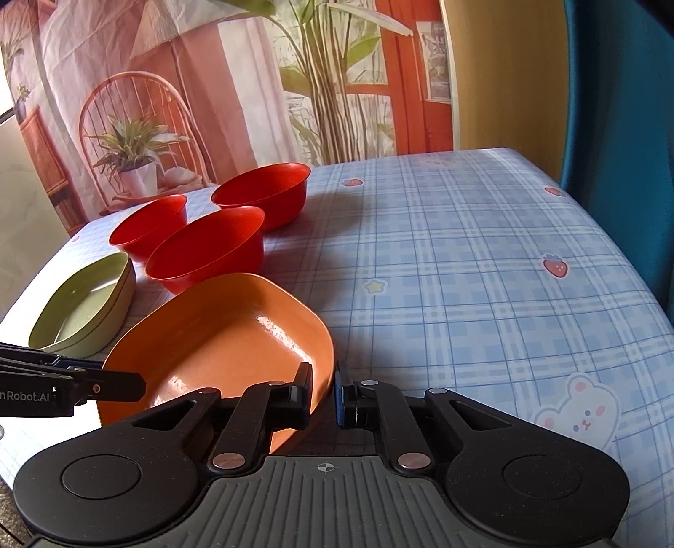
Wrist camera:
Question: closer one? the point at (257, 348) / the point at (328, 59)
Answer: point at (257, 348)

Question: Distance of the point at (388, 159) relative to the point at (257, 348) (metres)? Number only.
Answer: 0.400

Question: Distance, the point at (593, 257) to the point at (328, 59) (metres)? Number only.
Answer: 0.495

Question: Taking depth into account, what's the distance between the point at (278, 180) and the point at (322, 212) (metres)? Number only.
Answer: 0.083

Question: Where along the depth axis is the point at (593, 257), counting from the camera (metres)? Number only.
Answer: 0.216

